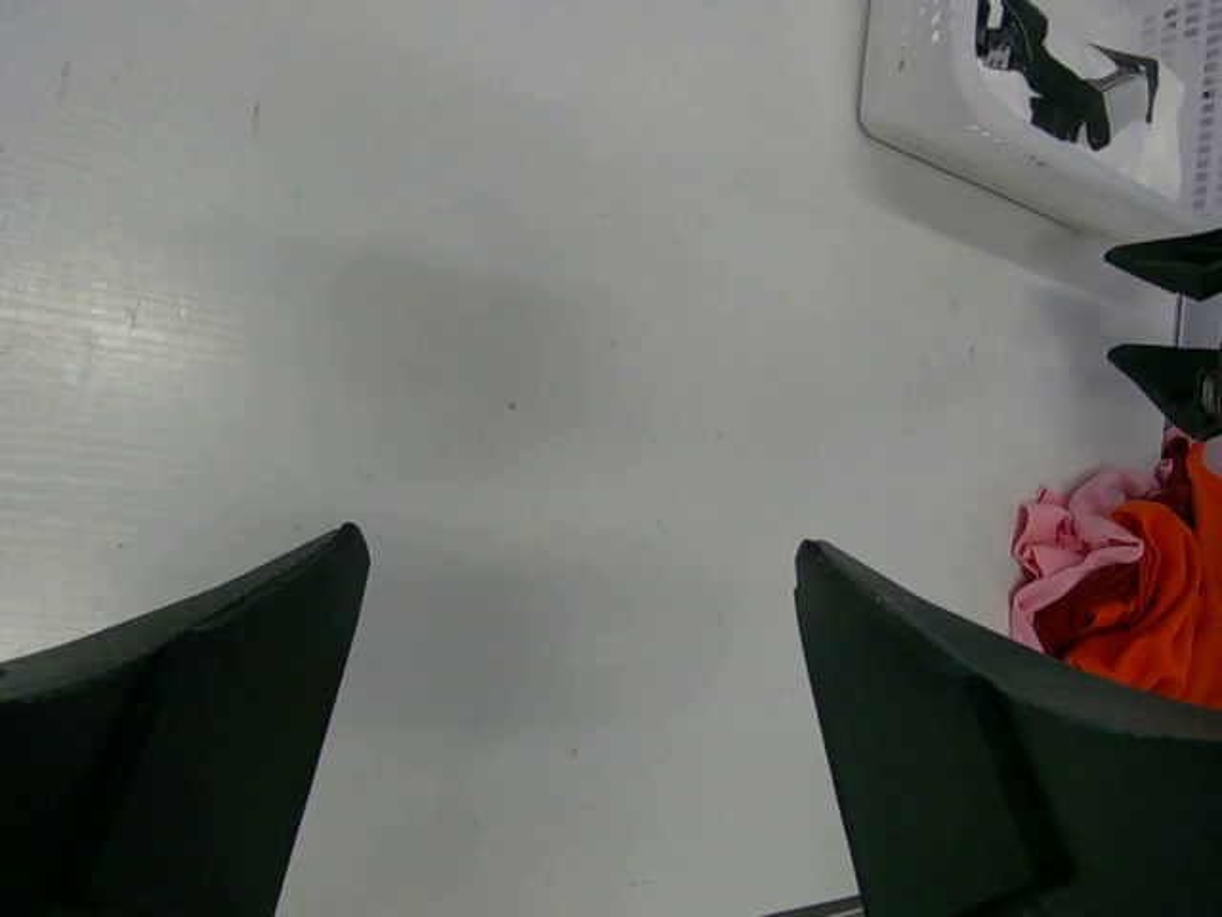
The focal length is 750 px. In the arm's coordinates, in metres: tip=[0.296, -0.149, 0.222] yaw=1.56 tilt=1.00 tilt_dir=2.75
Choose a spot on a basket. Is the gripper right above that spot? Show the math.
Basket: pixel (930, 106)
Where the gripper would land: (361, 507)
Offset right in the image ≈ 0.289 m
Offset up in the image ≈ 0.223 m
Image right, in the arm's axes = (cos(yaw), sin(yaw)) = (cos(1.56), sin(1.56)) = (0.011, 1.000)
Image up, in the arm's axes = (-sin(yaw), cos(yaw)) = (-1.000, 0.011)
Move = offset right * image right + offset up * image up = 0.289 * (0.011, 1.000) + 0.223 * (-1.000, 0.011) = (-0.220, 0.291) m
Target = tip + move = (0.296, -0.149) + (-0.220, 0.291) = (0.076, 0.142) m
Distance to move = sqrt((-0.220)^2 + 0.291^2) = 0.365 m
Lined up (within 0.02 m)? 0.365 >= 0.02, so no
